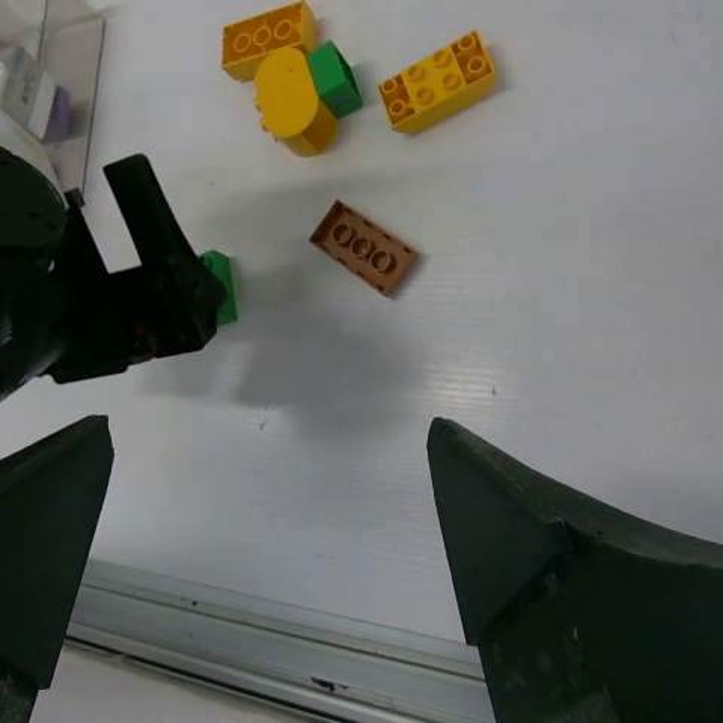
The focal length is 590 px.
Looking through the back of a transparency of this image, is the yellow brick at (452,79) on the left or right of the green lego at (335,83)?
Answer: left
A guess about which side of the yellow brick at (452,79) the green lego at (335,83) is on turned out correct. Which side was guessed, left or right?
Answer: left
